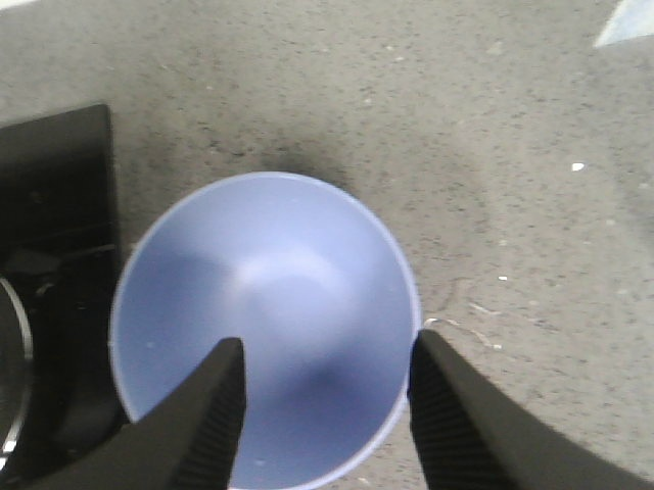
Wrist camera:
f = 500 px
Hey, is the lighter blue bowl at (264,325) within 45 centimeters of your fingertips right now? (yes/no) yes
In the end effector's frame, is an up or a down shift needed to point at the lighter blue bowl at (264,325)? down
